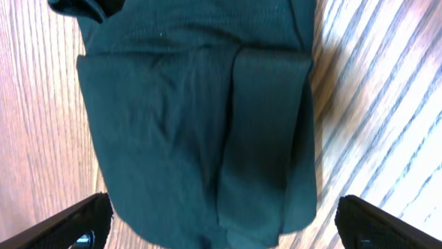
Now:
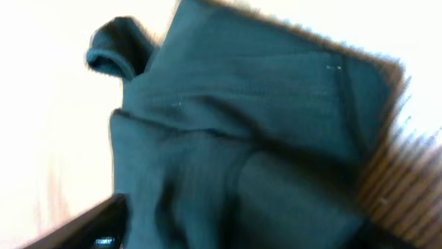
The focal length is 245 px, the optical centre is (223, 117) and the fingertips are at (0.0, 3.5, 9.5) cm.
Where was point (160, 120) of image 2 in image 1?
[145, 50]
